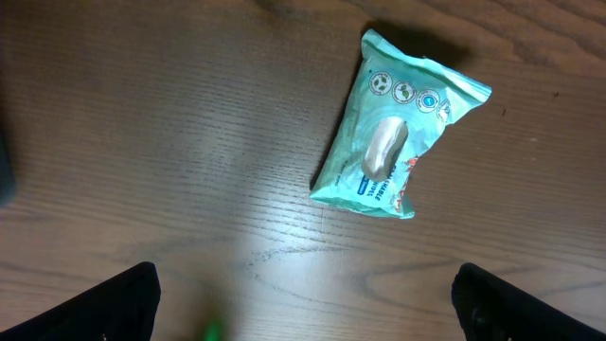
Q1. Which way is the teal packet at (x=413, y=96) from the gripper, left or right?
A1. Right

Q2. Please estimate how far the teal packet lies ahead of the gripper tips along its pointing axis.
A2. Approximately 11.5 centimeters

Q3. In the robot's wrist image, does the tool tip move up or down to aim at the teal packet?
A3. Up

